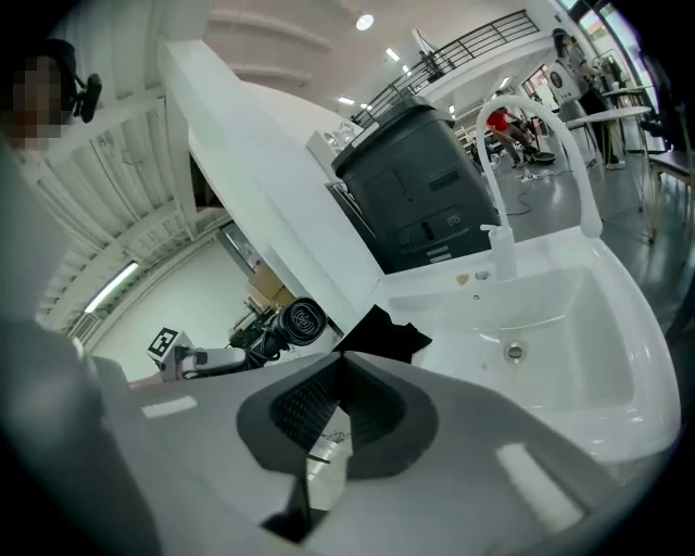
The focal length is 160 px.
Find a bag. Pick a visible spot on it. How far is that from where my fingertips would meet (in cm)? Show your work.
Where the fingertips would meet: at (333, 351), depth ≈ 10.7 cm
Bag: at (382, 333), depth ≈ 42.9 cm
Ahead = object depth - fingertip depth = 42.9 - 10.7 = 32.2 cm
Right of the fingertips ≈ 11.3 cm
Down from the fingertips ≈ 11.1 cm
Total distance = √(ahead² + right² + down²) = √(32.2² + 11.3² + 11.1²) = 35.9 cm
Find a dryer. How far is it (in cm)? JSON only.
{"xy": [301, 323], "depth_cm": 23.2}
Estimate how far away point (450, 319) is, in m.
0.40
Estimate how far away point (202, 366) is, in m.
0.17
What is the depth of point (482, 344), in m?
0.31
